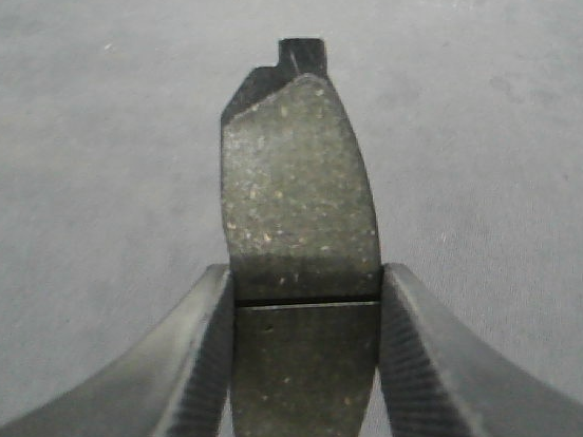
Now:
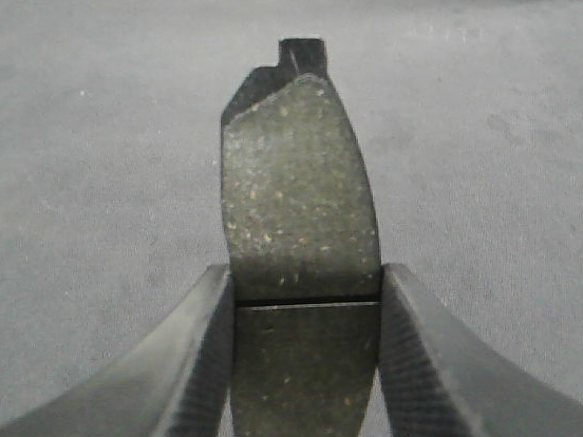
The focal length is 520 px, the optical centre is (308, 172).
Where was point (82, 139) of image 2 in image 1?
[109, 88]
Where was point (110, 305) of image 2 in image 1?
[138, 231]
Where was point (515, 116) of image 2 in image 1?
[517, 78]
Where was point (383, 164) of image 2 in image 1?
[391, 117]
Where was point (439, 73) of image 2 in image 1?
[446, 38]
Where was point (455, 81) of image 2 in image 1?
[461, 46]
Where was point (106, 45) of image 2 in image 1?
[128, 5]
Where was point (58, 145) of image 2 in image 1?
[86, 92]
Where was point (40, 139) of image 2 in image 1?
[69, 87]
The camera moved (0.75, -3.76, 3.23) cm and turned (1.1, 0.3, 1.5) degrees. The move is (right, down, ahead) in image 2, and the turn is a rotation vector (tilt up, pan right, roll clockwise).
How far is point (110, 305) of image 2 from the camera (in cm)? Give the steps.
Match in image 1: (138, 231)
Lens distortion: small
Without the rotation = (138, 231) rotated by (-1.1, -0.3, -1.5) degrees = (136, 246)
Disparity in y = 246 − 305 = -59 px
Pixels from centre = 246 − 172 = 74 px
Depth = (focal length × move down − pixels from centre × move ahead) / disparity = (520 × (-3.76) − 74 × 3.23) / (-59) = (-1955.2 − 239.02) / (-59) = -2194.22 / (-59) = 37.2 cm
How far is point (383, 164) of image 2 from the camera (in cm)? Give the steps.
Match in image 1: (391, 117)
Lens distortion: small
Without the rotation = (391, 117) rotated by (-1.1, -0.3, -1.5) degrees = (387, 125)
Disparity in y = 125 − 164 = -39 px
Pixels from centre = 125 − 172 = -47 px
Depth = (focal length × move down − pixels from centre × move ahead) / disparity = (520 × (-3.76) − (-47) × 3.23) / (-39) = (-1955.2 − (-151.81)) / (-39) = -1803.39 / (-39) = 46.2 cm
